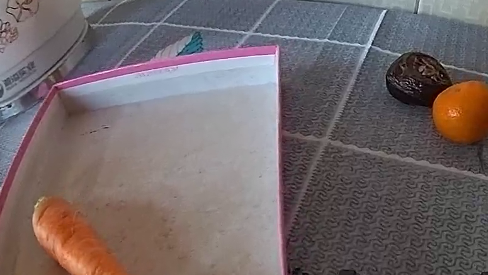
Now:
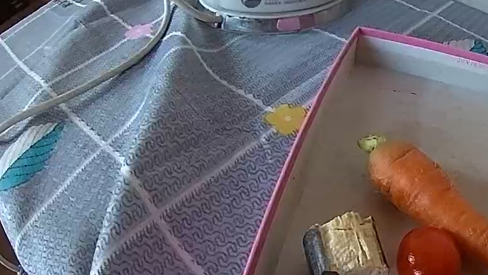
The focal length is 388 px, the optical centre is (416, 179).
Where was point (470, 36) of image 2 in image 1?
[190, 32]
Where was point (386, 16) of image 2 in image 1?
[114, 48]
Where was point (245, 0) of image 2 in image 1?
out of view
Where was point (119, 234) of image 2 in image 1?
out of view
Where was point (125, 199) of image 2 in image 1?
out of view
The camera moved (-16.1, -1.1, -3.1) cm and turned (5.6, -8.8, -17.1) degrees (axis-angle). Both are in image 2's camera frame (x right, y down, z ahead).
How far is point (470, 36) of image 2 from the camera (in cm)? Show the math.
Match in image 1: (190, 32)
Lens distortion: too large to triangulate
Depth: about 35.0 cm
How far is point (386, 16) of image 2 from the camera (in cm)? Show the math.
Match in image 1: (114, 48)
Lens distortion: too large to triangulate
Depth: about 34.2 cm
